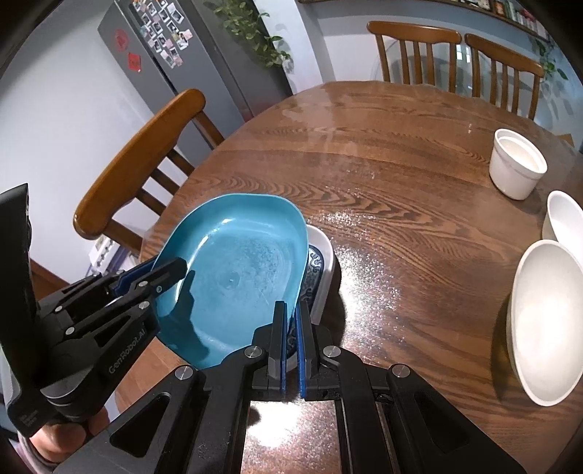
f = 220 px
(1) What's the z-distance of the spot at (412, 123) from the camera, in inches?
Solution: 11.2 inches
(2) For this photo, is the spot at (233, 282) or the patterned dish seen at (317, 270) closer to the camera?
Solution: The spot at (233, 282)
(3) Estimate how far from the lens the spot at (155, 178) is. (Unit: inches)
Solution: 16.9 inches
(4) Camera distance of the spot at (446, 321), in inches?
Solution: 5.9 inches
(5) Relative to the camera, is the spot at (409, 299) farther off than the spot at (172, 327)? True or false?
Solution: True
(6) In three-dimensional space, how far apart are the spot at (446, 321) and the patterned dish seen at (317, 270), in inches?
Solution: 4.9 inches
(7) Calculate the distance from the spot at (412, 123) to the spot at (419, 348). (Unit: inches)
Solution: 13.0 inches
